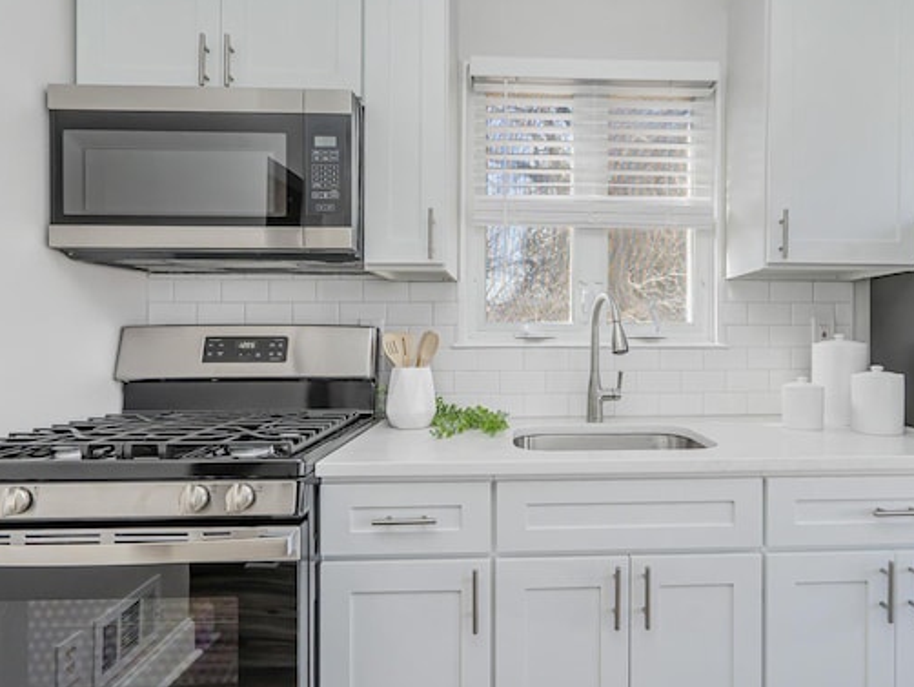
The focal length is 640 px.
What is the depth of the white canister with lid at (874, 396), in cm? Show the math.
Opposite edges: (878, 364), (878, 435)
Actual size ≈ 20.7 cm
Size in pixels = 435 − 364 = 71 px
Depth = focal length × actual size / size in pixels = 640 × 20.7 / 71 = 186.6 cm
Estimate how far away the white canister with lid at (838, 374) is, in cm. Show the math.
Opposite edges: (840, 334), (840, 429)
Actual size ≈ 29.8 cm
Size in pixels = 429 − 334 = 95 px
Depth = focal length × actual size / size in pixels = 640 × 29.8 / 95 = 200.8 cm
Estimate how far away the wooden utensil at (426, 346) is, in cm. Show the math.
Opposite edges: (432, 330), (423, 367)
Actual size ≈ 12.1 cm
Size in pixels = √((432 − 423)² + (367 − 330)²) = 38 px
Depth = focal length × actual size / size in pixels = 640 × 12.1 / 38 = 203.8 cm
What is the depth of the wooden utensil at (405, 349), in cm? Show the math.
Opposite edges: (406, 332), (406, 367)
Actual size ≈ 11.3 cm
Size in pixels = 367 − 332 = 35 px
Depth = focal length × actual size / size in pixels = 640 × 11.3 / 35 = 206.6 cm
